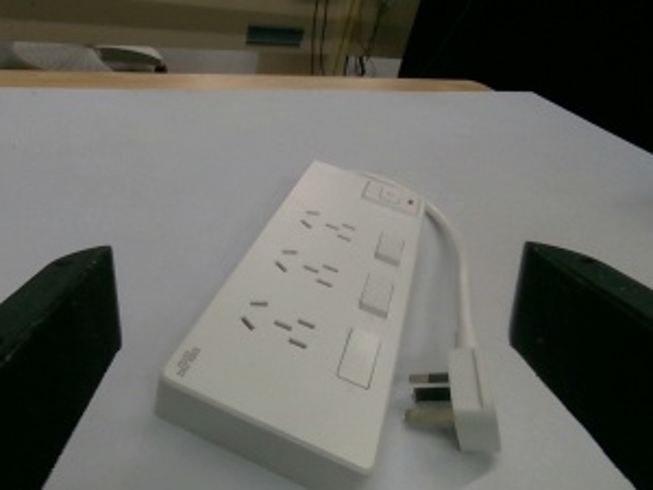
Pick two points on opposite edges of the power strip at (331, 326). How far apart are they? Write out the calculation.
True size: about 8.3 cm
Edge pixels: (230, 277), (395, 357)
Size in the image = sqrt((395 - 230)^2 + (357 - 277)^2) = 183 px
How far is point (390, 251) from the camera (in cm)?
26.7
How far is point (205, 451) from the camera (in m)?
0.184
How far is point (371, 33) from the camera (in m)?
1.824
